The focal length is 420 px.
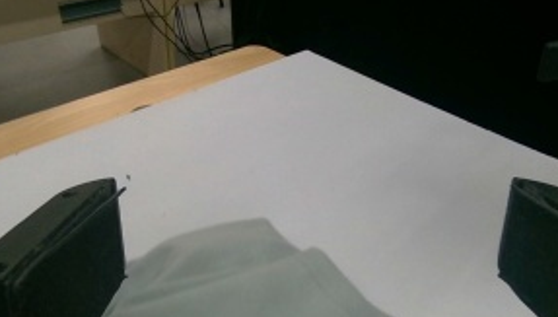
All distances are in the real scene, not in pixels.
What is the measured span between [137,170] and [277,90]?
208mm

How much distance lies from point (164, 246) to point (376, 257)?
0.156m

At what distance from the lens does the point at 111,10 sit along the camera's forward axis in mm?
1410

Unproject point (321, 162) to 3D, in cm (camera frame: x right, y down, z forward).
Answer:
(4.0, 0.4, 40.3)

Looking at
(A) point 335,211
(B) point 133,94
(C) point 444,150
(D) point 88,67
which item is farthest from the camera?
(D) point 88,67

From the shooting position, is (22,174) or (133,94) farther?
(133,94)

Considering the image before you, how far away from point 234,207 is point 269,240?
81 mm

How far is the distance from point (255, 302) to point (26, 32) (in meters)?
1.377

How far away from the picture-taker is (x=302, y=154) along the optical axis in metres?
0.410

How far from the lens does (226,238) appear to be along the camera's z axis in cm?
25.7

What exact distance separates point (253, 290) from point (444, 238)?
0.183 metres

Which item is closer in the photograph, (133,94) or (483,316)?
(483,316)

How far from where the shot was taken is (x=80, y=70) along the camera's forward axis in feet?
5.788

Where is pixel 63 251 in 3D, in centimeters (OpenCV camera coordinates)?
(-3.5, 1.5, 6.6)

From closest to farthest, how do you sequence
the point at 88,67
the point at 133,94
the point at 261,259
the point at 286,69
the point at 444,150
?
the point at 261,259, the point at 444,150, the point at 133,94, the point at 286,69, the point at 88,67

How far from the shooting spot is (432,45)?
889mm

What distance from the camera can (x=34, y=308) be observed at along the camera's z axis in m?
0.058

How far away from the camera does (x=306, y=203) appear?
1.162 feet

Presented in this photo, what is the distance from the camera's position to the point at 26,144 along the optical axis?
42.5 centimetres

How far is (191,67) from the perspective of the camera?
1.949 ft

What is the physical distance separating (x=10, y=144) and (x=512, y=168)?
0.504 m

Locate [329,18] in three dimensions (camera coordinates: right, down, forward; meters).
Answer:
(0.126, -0.350, 1.073)

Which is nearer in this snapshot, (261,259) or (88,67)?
(261,259)
